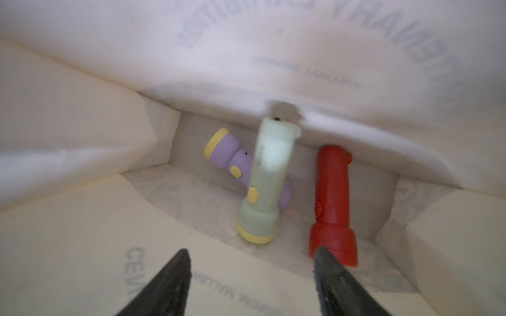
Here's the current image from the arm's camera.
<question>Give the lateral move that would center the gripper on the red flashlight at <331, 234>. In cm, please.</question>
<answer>right 7.8 cm</answer>
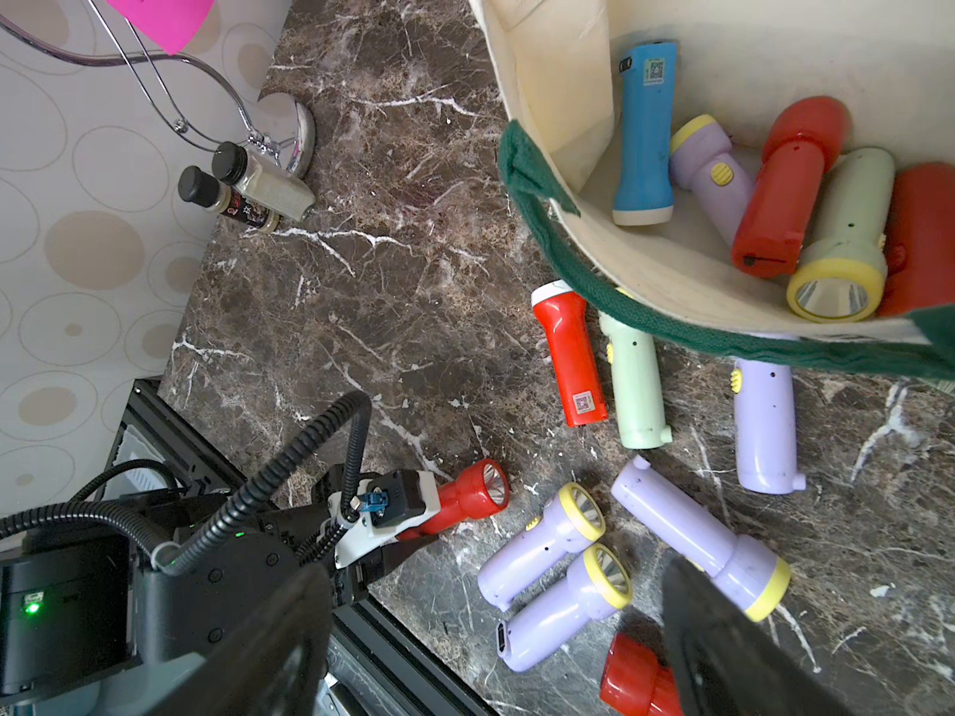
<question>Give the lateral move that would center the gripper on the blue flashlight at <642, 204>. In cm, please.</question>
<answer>right 11.3 cm</answer>
